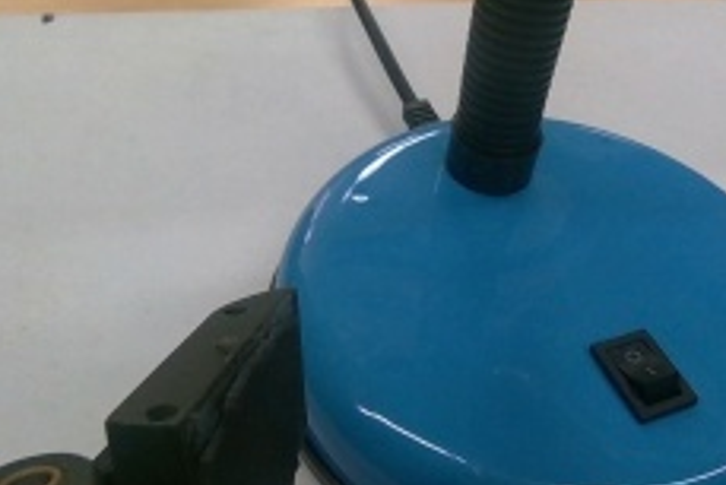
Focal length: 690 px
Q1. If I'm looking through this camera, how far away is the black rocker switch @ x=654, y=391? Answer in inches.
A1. 5.6

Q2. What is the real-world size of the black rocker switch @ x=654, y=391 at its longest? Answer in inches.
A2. 0.8

